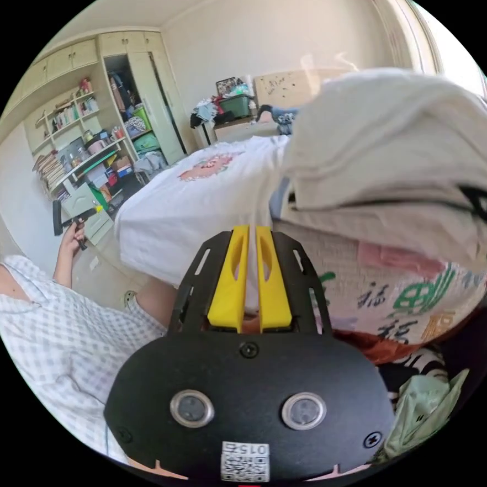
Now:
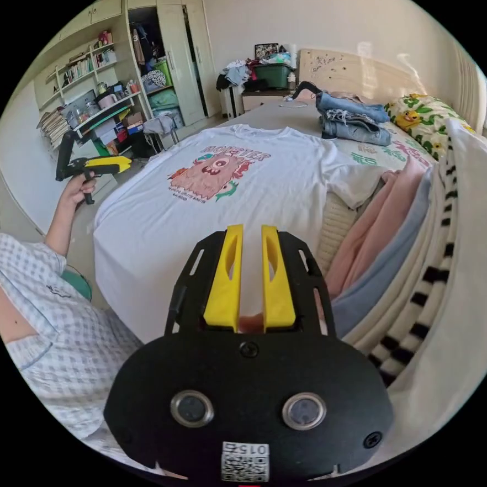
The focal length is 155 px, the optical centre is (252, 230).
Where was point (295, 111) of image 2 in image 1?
[259, 128]
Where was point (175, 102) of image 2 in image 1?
[157, 144]
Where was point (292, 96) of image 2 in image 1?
[256, 120]
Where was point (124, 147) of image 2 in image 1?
[116, 190]
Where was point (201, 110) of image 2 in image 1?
[180, 149]
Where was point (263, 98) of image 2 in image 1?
[232, 127]
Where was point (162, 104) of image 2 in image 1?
[145, 147]
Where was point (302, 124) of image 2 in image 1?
[265, 134]
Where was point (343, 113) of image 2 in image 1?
[290, 115]
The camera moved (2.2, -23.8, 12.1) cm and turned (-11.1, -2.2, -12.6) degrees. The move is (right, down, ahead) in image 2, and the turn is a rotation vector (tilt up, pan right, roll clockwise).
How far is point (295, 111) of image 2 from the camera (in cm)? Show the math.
Same point in image 1: (259, 128)
Lens distortion: too large to triangulate
Depth ≈ 88.9 cm
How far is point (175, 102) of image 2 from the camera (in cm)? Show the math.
Same point in image 1: (157, 144)
Lens distortion: too large to triangulate
Depth ≈ 188.1 cm
